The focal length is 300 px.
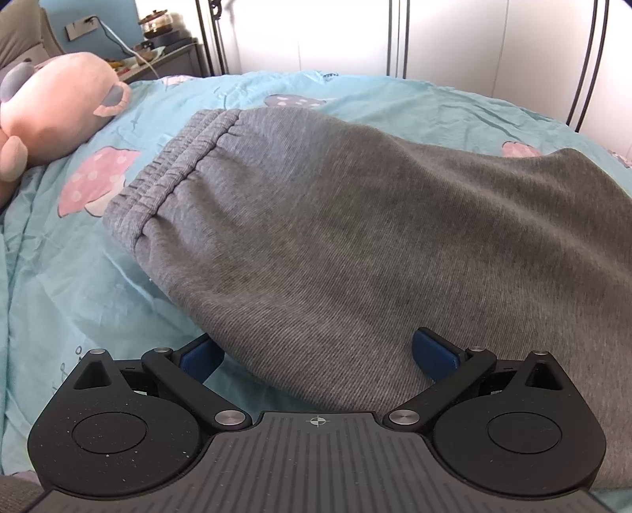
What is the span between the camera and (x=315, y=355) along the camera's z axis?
0.12 m

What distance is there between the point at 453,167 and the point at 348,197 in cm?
9.2

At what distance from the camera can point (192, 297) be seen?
0.423 ft

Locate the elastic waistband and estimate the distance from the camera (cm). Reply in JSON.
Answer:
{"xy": [170, 169], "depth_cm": 17.7}

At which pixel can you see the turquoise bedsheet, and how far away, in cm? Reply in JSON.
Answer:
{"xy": [71, 284], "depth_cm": 17.9}

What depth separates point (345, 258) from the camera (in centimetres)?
16.1

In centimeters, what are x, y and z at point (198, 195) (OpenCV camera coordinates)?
(-7.4, -4.1, 16.9)

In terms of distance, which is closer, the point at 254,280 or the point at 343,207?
the point at 254,280

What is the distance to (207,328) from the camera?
0.12 metres

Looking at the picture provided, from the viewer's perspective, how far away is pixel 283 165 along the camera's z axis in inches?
7.65

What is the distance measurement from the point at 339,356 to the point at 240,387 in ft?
0.18

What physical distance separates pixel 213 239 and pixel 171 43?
1349 mm

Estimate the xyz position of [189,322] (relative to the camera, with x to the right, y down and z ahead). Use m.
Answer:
(-0.078, 0.037, 0.165)

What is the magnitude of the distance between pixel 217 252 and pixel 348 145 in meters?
0.11

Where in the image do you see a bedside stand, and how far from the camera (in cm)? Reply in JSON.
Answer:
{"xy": [166, 59], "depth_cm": 87.9}

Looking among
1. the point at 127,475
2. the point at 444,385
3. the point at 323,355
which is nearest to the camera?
the point at 127,475

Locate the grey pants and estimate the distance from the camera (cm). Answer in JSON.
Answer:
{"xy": [336, 236], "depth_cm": 16.9}

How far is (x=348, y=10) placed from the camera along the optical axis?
819mm

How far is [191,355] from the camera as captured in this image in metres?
0.10

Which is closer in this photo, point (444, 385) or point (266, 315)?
point (444, 385)

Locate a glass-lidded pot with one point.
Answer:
(157, 21)

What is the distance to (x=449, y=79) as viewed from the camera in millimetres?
923

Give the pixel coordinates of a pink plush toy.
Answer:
(51, 106)
